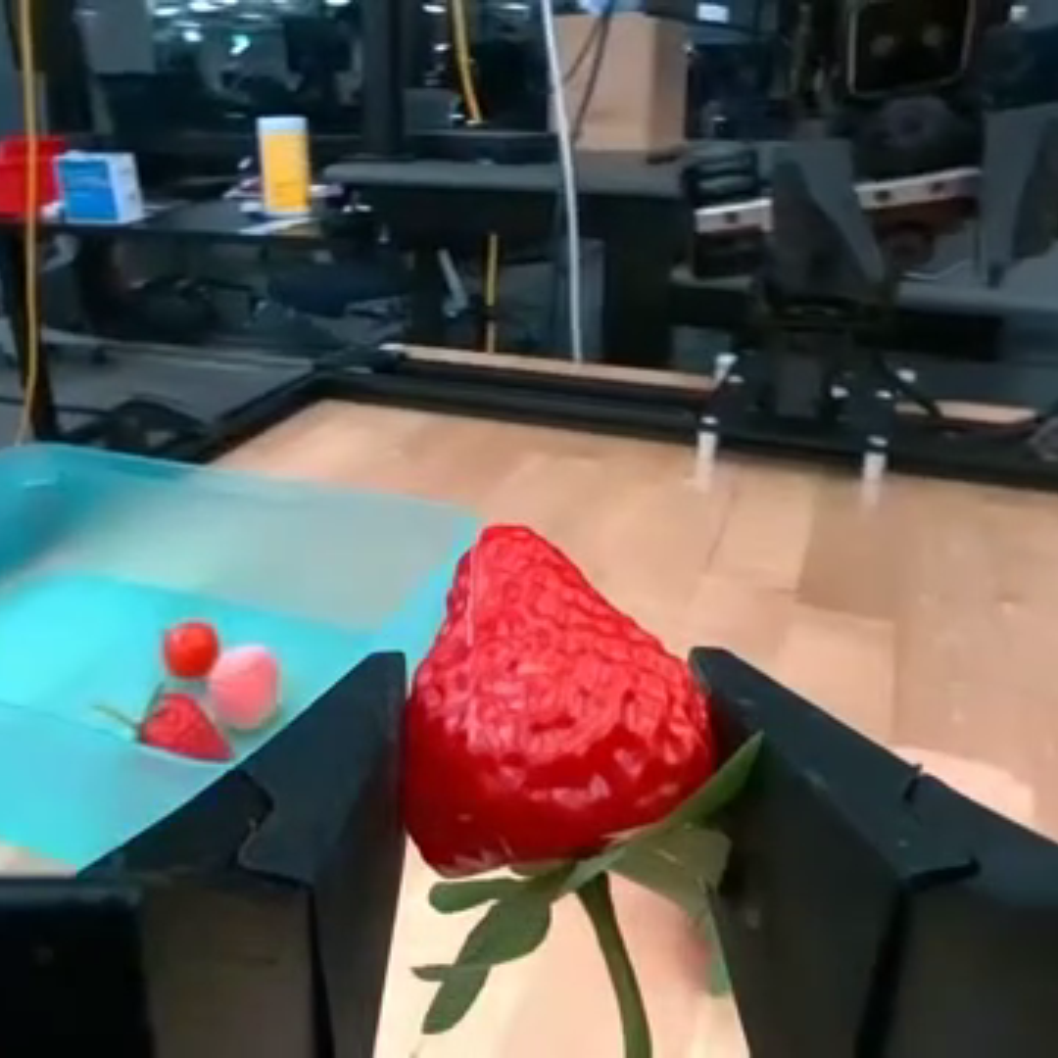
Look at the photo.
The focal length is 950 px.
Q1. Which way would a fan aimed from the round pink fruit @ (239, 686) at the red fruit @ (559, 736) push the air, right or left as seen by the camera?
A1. Right

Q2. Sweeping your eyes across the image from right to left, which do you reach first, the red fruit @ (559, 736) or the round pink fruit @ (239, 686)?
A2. The red fruit

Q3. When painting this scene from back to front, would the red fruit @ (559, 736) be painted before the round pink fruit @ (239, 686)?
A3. No

